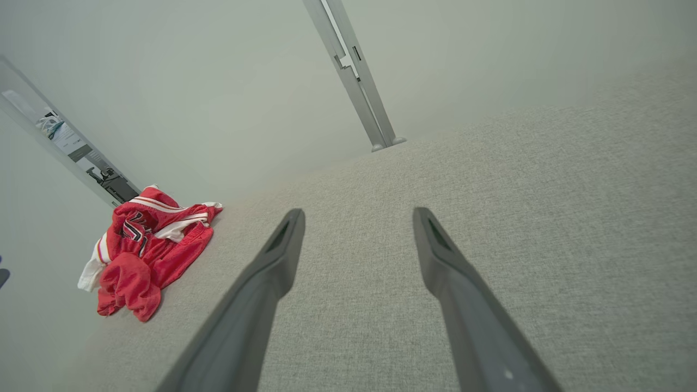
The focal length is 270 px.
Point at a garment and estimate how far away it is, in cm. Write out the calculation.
Pixel: (146, 250)
Endpoints: (106, 230), (184, 272)
Apparent span = sqrt((184 - 106)^2 + (272 - 230)^2) = 89 px
True span ≈ 14.9 cm
Depth = focal length * true span / apparent span = 270 * 14.9 / 89 = 45.2 cm
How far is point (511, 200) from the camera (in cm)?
24.0
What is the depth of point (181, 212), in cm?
51.0
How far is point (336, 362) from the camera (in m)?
0.204
